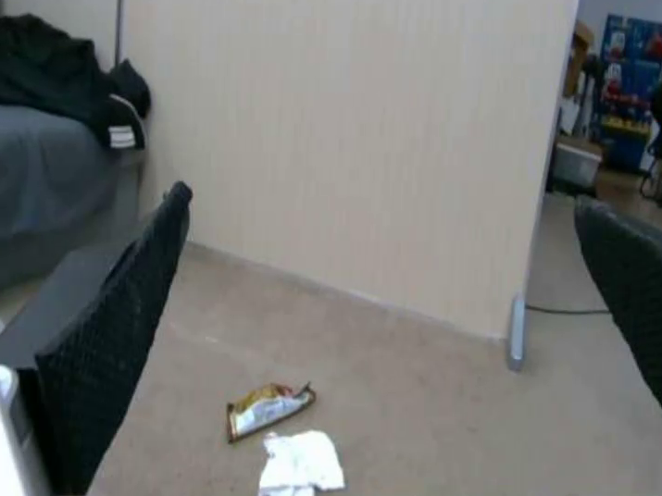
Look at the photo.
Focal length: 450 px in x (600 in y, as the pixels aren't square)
### How far is the spot at x=326, y=95 from me, looking through this camera? Round it. Reply in plain English.
It's about 4 feet away.

### distance the spot at x=412, y=26 and the spot at x=229, y=30
Round it. Reply in plain English.
It's about 2 feet.

### Depth reading at the spot at x=229, y=30? Round it. Reply in plain English.
Approximately 4 feet.

### For the spot at x=100, y=298 and the spot at x=322, y=244, whose distance to the camera is larger? Reply in plain English.
The spot at x=322, y=244, I'd say.

### Would the spot at x=223, y=92 be more than 10 feet from the camera in this shot?
no

### Distance from the spot at x=100, y=298 to the spot at x=322, y=244? Round it. Reply in plain English.
My estimate is 4 feet.

### Estimate the distance from the camera to the spot at x=315, y=434. Round it. Reply in plain English.
Approximately 3 feet.

### How far does the spot at x=412, y=26 lie from the point of view of this shot? Round it. Reply in plain English.
Close to 4 feet.

